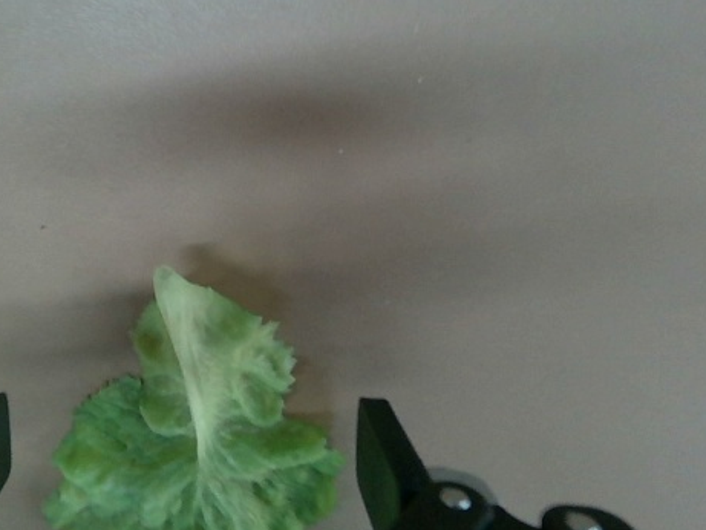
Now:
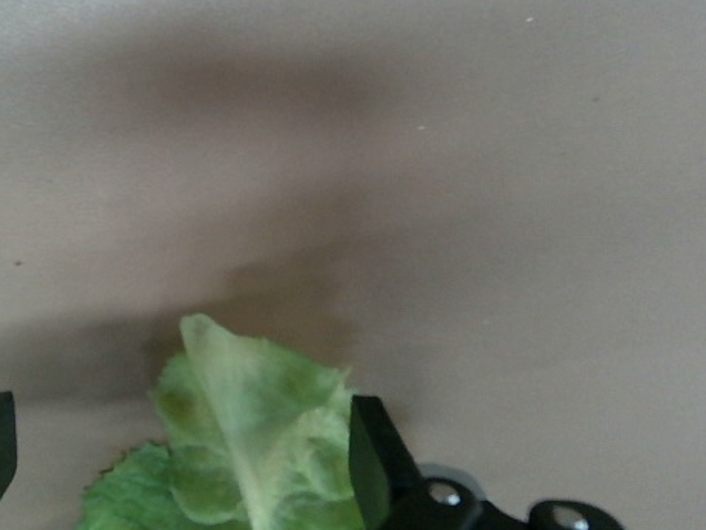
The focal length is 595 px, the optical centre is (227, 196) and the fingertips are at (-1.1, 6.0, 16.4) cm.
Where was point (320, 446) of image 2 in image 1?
[252, 382]
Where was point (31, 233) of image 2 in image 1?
[54, 206]
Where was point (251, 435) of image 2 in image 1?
[198, 362]
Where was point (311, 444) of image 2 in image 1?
[245, 380]
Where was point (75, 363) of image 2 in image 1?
[76, 310]
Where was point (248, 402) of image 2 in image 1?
[197, 335]
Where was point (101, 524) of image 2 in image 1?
[86, 435]
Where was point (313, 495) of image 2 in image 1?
[246, 421]
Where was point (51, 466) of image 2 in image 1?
[51, 387]
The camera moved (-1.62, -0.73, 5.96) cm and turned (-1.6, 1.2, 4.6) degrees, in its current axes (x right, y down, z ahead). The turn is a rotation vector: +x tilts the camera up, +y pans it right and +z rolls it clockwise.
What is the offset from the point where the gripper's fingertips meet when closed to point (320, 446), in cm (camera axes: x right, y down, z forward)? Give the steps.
In image 1: (252, 382)
Lens distortion: small
Without the rotation = (252, 382) rotated by (1.6, -1.2, -4.6) degrees = (253, 362)
Disparity in y = 362 − 446 = -84 px
Pixels from centre = 362 − 196 = 166 px
Depth = (focal length × move down − pixels from centre × move ahead) ÷ disparity = (595 × (-0.73) − 166 × 5.96) ÷ (-84) = (-434.35 − 989.36) ÷ (-84) = -1423.71 ÷ (-84) = 16.9 cm
Right of the camera = (x − centre x) × depth ÷ focal length = (320 − 227) × 16.9 ÷ 595 = 2.6 cm
Down from the camera = (y − centre y) × depth ÷ focal length = (446 − 196) × 16.9 ÷ 595 = 7.1 cm
From the fingertips = (right, down, depth) − fingertips = (2.6, 7.1, 16.9) − (-1.1, 6.0, 16.4) = (3.7, 1.1, 0.5) cm
Would closing now pinch that exact spot? maybe
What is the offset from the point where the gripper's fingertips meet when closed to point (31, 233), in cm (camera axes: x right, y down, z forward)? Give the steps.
In image 1: (54, 206)
Lens distortion: small
Without the rotation = (54, 206) rotated by (1.6, -1.2, -4.6) degrees = (41, 204)
Disparity in y = 204 − 233 = -29 px
Pixels from centre = 204 − 196 = 8 px
Depth = (focal length × move down − pixels from centre × move ahead) ÷ disparity = (595 × (-0.73) − 8 × 5.96) ÷ (-29) = (-434.35 − 47.68) ÷ (-29) = -482.03 ÷ (-29) = 16.6 cm
Right of the camera = (x − centre x) × depth ÷ focal length = (31 − 227) × 16.6 ÷ 595 = -5.5 cm
Down from the camera = (y − centre y) × depth ÷ focal length = (233 − 196) × 16.6 ÷ 595 = 1.0 cm
From the fingertips = (right, down, depth) − fingertips = (-5.5, 1.0, 16.6) − (-1.1, 6.0, 16.4) = (-4.4, -5.0, 0.2) cm
Would closing now pinch that exact spot? no
